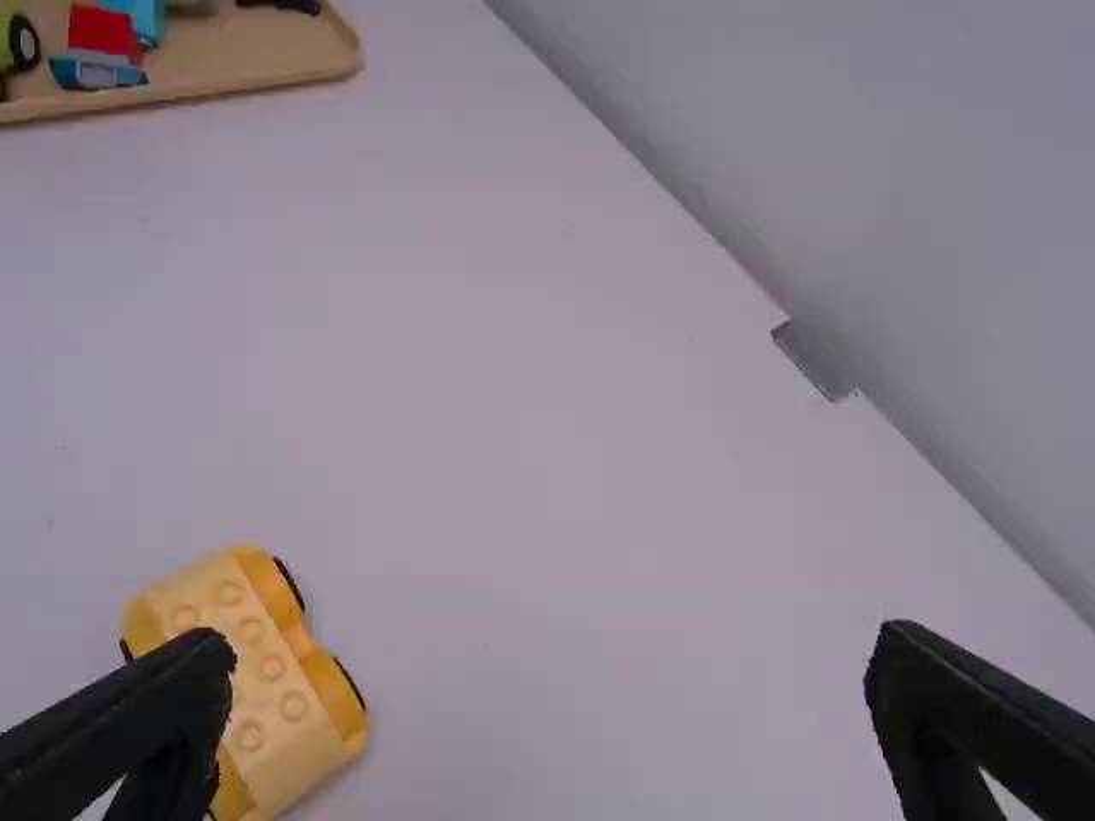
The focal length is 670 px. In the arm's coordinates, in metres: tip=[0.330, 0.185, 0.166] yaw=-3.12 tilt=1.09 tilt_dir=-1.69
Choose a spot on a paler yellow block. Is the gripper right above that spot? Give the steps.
Paler yellow block: at (298, 719)
Going straight down, the gripper lands at: (414, 807)
Gap right in the picture ≈ -0.047 m
Gap up in the picture ≈ 0.023 m
Picture right, in the arm's axes = (cos(yaw), sin(yaw)) = (cos(-3.12), sin(-3.12)) = (-1.000, -0.022)
Picture up, in the arm's axes = (-sin(yaw), cos(yaw)) = (0.022, -1.000)
Move = gap right × picture right + gap up × picture up = -0.047 × (-1.000, -0.022) + 0.023 × (0.022, -1.000) = (0.048, -0.022) m
Target = tip + move = (0.330, 0.185) + (0.048, -0.022) = (0.378, 0.163) m
Length of the move = √(0.048² + (-0.022)²) = 0.053 m
Lined up (within 0.02 m)? 0.053 ≥ 0.02, so no
